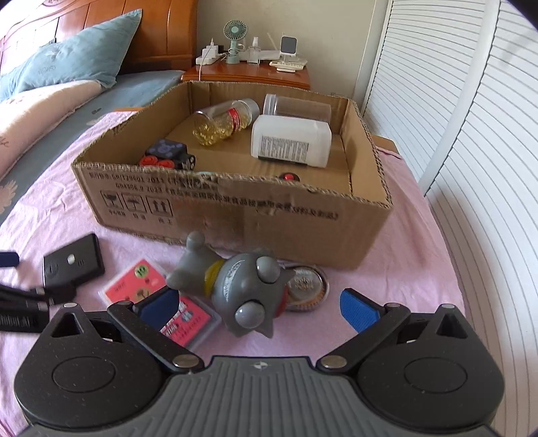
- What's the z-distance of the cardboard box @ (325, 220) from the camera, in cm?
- 16.0 centimeters.
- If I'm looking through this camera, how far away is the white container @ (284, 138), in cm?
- 24.5 centimeters.
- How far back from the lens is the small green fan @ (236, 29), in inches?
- 31.0 inches.
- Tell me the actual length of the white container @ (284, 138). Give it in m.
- 0.082 meters.
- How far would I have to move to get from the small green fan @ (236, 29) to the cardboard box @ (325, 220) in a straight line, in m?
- 1.045 meters.
